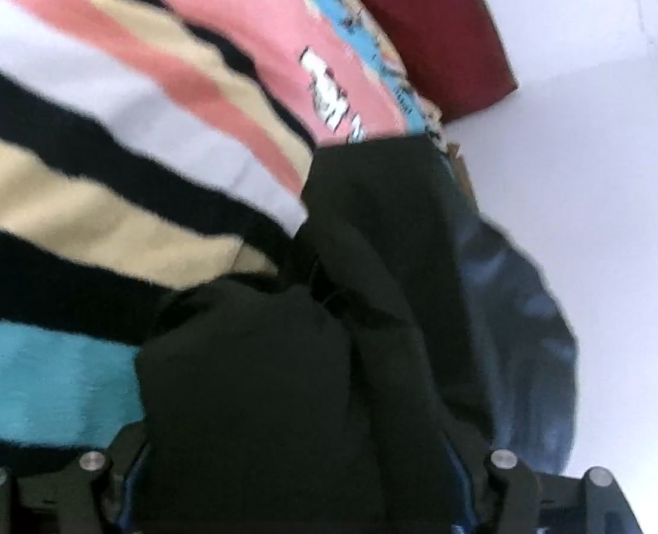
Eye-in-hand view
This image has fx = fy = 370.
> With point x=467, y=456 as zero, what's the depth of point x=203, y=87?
16.1 cm
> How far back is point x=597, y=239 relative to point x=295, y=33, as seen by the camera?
57.7 cm
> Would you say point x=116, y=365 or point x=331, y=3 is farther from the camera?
point x=331, y=3
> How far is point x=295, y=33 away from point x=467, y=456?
60.8 cm
